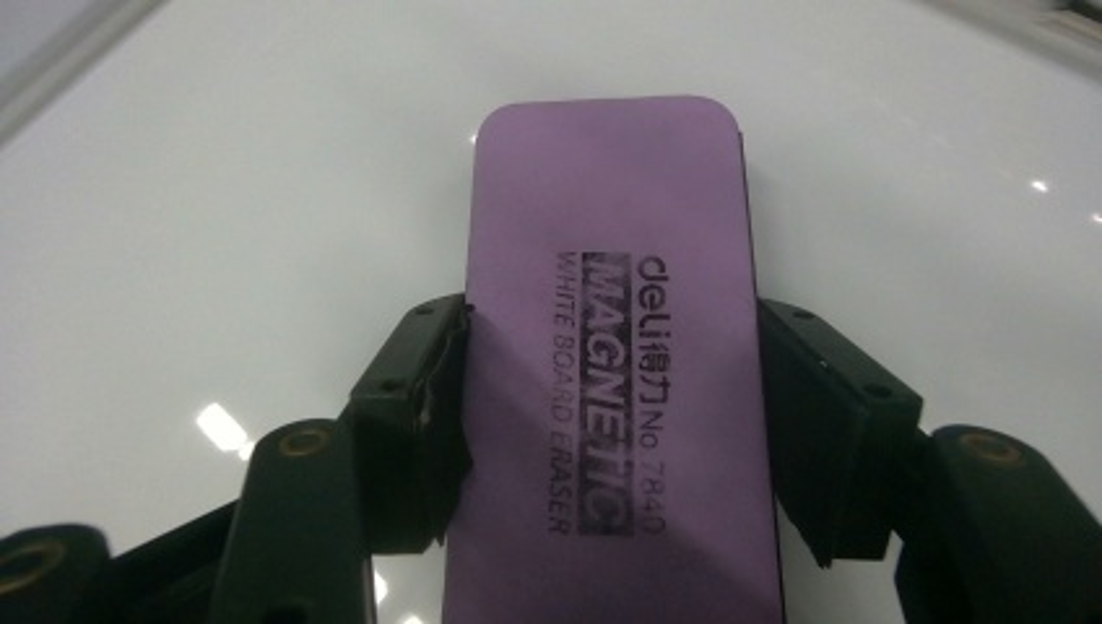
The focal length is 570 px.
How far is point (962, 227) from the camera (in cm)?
12.5
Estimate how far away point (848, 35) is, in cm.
14.2
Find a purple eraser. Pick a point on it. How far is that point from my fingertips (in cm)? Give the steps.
Where the fingertips would meet: at (594, 344), depth ≈ 11.2 cm
Purple eraser: at (614, 529), depth ≈ 7.8 cm
Forward = object depth − fingertip depth = 7.8 − 11.2 = -3.4 cm
Right of the fingertips ≈ 0.0 cm
Down from the fingertips ≈ 2.3 cm
Total distance = √(forward² + right² + down²) = √((-3.4)² + 0.0² + 2.3²) = 4.1 cm
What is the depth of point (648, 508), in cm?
7.8
